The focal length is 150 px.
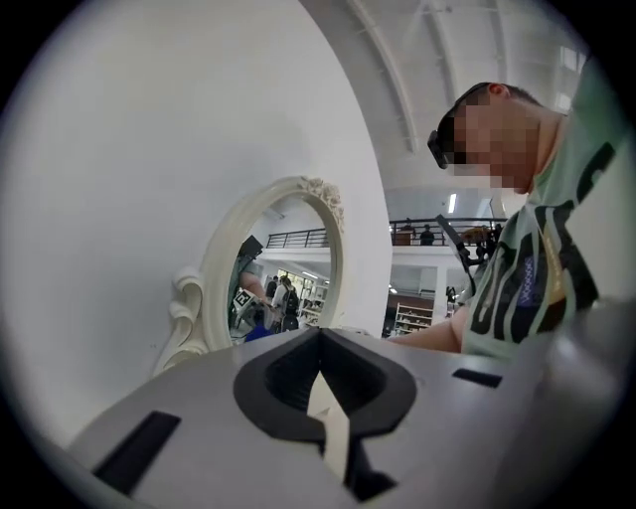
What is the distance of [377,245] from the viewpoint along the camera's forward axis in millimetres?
1208

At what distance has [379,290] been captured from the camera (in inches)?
51.60

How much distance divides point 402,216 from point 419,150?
2.497m

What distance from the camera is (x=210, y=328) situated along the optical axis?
22.8 centimetres

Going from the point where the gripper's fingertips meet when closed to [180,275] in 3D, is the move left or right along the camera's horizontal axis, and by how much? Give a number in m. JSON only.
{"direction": "left", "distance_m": 0.246}

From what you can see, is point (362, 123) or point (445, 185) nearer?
point (362, 123)

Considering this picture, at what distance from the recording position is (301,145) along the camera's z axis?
1.446ft

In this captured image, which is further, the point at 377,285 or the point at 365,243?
the point at 377,285

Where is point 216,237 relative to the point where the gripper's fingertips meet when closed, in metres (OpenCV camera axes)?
(-0.205, -0.086, 0.146)

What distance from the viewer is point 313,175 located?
0.494m

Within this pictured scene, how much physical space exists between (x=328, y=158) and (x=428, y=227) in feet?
15.099

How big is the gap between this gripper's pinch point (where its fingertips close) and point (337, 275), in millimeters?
544

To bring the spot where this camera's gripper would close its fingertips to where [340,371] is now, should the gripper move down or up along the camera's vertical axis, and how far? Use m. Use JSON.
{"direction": "down", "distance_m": 0.021}

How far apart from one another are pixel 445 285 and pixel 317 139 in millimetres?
4051

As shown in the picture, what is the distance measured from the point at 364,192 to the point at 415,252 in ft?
11.499

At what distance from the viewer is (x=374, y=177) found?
1.217 meters

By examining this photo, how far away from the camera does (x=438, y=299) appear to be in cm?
291.2

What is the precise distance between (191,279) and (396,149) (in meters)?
5.759

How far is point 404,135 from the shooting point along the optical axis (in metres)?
3.584

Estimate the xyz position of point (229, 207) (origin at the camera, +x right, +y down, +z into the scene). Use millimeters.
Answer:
(-185, -97, 276)

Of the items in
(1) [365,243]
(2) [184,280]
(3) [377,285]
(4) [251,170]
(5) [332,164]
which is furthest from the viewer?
(3) [377,285]

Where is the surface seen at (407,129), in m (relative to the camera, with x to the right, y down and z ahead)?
(2.742, -3.829, 3.403)

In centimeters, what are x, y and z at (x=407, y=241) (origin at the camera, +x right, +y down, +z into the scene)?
(258.8, -38.2, 396.2)

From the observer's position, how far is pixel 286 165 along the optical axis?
1.285 ft

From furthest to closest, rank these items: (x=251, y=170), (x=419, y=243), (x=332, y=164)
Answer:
(x=419, y=243), (x=332, y=164), (x=251, y=170)

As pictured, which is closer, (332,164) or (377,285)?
(332,164)

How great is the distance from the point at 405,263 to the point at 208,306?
421.5 centimetres
